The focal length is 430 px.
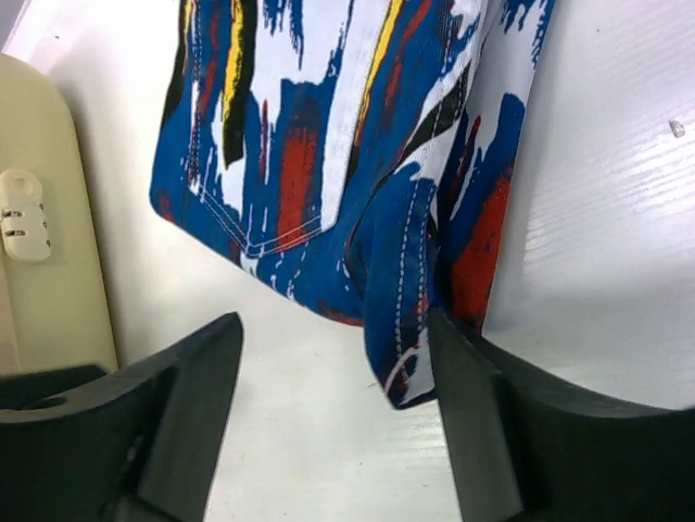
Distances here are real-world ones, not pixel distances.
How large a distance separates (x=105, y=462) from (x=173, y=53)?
0.35 m

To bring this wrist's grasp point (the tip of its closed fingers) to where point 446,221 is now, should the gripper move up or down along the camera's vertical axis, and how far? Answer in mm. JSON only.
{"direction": "up", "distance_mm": 38}

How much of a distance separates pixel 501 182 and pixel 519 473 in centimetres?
13.7

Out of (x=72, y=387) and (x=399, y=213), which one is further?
(x=72, y=387)

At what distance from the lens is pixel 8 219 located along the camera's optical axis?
339 millimetres

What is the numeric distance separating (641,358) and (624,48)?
12.1cm

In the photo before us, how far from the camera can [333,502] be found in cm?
26.8

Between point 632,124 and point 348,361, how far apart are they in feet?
0.59

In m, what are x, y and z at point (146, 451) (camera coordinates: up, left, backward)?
(-0.034, 0.037, -0.078)

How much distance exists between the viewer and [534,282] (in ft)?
0.62

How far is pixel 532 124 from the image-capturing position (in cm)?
18.6

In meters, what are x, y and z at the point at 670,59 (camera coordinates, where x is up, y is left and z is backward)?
(0.075, -0.118, -0.156)

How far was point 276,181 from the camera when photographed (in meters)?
0.24

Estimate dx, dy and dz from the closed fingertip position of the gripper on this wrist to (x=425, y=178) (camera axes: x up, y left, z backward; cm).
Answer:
(5.1, -3.4, -1.3)

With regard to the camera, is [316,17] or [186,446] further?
[316,17]

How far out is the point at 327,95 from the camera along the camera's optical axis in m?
0.21

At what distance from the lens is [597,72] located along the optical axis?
0.17 meters

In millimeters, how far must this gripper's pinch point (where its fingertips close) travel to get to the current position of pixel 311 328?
125

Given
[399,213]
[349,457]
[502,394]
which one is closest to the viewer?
[502,394]

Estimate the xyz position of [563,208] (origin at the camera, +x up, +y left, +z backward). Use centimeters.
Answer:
(2.4, -9.0, -18.1)

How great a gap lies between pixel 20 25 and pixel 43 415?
68.9cm

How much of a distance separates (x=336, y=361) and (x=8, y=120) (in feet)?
1.16

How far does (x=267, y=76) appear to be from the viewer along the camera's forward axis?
239 millimetres

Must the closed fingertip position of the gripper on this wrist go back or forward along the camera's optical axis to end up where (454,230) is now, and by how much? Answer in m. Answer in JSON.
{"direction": "forward", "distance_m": 0.043}

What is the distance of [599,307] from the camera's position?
0.572ft

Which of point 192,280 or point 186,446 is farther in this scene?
point 192,280

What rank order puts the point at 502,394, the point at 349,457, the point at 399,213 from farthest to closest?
1. the point at 349,457
2. the point at 399,213
3. the point at 502,394
